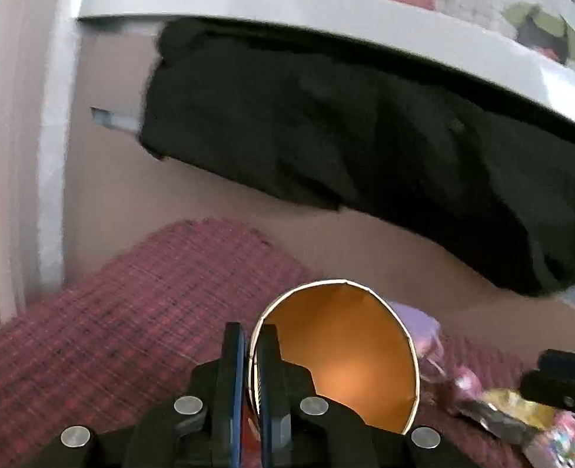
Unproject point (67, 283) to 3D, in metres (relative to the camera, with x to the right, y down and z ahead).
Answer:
(-0.461, 0.106, 0.659)

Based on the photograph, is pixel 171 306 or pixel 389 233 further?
pixel 389 233

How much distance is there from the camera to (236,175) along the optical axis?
1.360ft

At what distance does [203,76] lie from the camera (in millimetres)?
395

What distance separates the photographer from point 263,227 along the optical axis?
46.1 cm

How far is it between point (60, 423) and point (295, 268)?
1.033ft

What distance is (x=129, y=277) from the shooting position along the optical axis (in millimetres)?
325

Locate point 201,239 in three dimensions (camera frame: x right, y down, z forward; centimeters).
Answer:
(-9.7, 0.6, 40.3)

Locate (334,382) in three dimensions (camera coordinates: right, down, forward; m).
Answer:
(0.020, 0.060, 0.139)

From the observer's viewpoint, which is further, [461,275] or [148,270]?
[461,275]

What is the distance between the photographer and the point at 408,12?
1.013 ft

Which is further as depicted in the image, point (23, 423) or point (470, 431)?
point (470, 431)

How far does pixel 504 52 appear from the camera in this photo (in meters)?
0.286

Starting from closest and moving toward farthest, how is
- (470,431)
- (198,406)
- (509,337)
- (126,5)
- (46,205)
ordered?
(198,406), (470,431), (509,337), (126,5), (46,205)

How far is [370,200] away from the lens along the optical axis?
399mm

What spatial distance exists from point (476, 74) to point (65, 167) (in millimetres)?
660

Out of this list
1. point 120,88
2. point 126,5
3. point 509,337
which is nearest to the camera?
point 509,337

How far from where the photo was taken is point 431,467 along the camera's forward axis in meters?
0.054

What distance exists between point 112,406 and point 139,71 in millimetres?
457

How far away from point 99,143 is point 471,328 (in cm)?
61.3

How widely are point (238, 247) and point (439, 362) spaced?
0.260 meters

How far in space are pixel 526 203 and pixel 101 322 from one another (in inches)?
15.85

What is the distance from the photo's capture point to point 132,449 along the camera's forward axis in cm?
5.6
